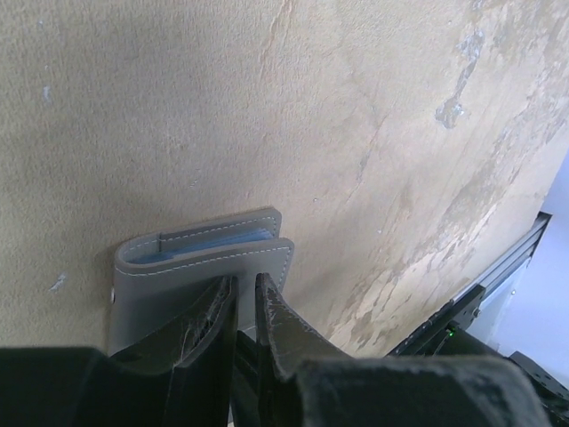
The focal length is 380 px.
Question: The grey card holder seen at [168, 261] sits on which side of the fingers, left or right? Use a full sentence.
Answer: Relative to the gripper, the grey card holder seen at [168, 261] is on the left.

